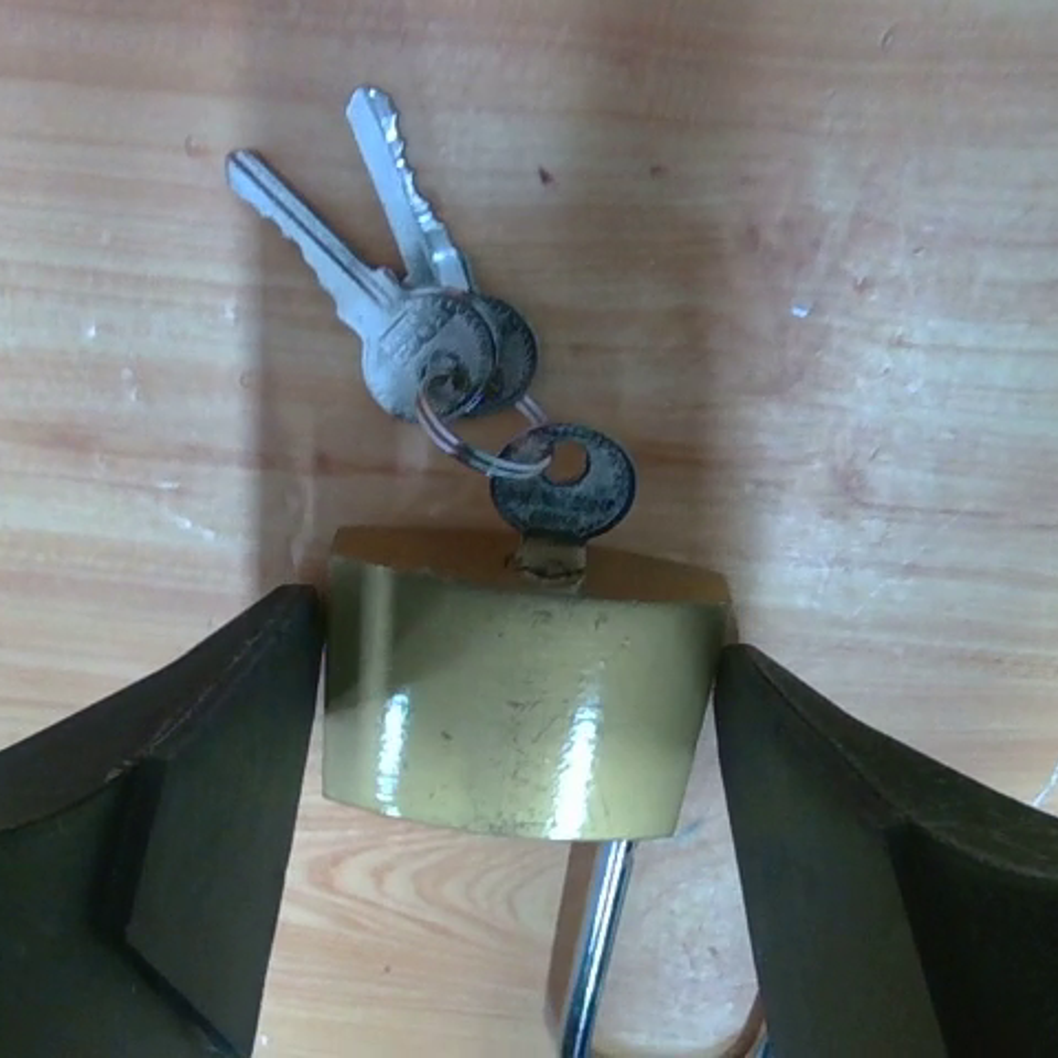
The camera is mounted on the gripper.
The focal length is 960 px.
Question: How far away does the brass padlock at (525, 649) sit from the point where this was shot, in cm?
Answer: The depth of the brass padlock at (525, 649) is 12.5 centimetres.

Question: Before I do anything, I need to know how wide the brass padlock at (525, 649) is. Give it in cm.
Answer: The brass padlock at (525, 649) is roughly 5.4 centimetres across.

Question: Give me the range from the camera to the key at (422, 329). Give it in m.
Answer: The range from the camera to the key at (422, 329) is 0.127 metres.

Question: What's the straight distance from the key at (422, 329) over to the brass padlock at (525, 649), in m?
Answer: Measured in 3D, the distance from the key at (422, 329) to the brass padlock at (525, 649) is 0.044 metres.

